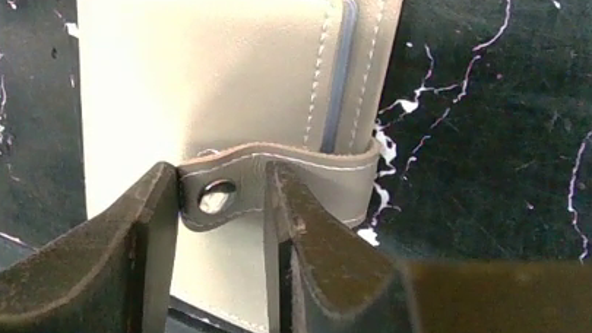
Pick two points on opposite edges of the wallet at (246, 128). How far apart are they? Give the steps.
True span ≈ 8.2 cm
Edges: (81, 105), (379, 148)
Span in the image = √((379 − 81)² + (148 − 105)²) = 301 px
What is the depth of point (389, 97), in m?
0.148
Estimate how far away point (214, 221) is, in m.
0.153
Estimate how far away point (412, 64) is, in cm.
14.2
